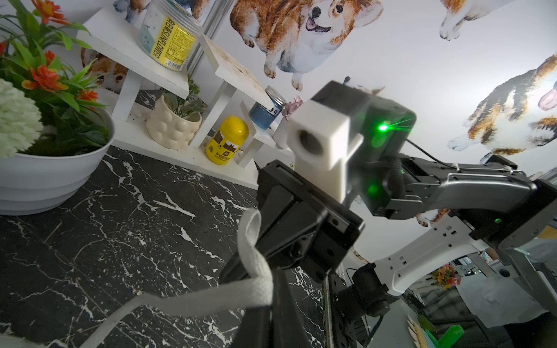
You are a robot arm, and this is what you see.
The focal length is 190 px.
Query: Point (302, 58) is how far from the camera?
Result: 62.0 cm
Query: Point (51, 99) is how far from the camera?
Result: 19.1 cm
Query: Point (96, 310) is how far from the camera?
Result: 22.0 cm
Query: Point (124, 213) is how far from the camera?
Result: 30.6 cm
Query: Point (433, 154) is how far from the camera?
Result: 63.8 cm
Query: Point (471, 14) is how far from the camera?
Result: 51.1 cm
